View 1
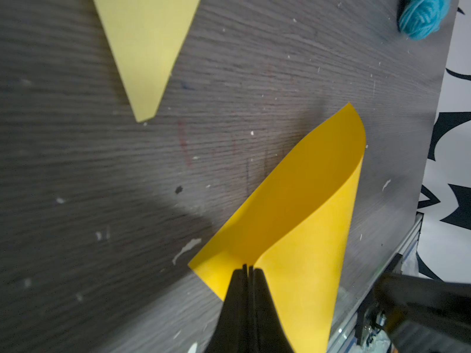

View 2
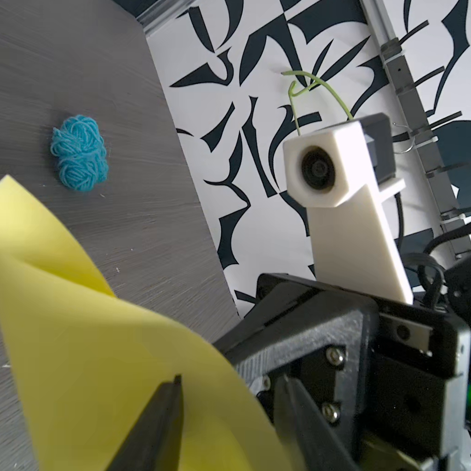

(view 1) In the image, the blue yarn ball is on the right.
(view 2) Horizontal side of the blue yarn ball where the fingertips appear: right
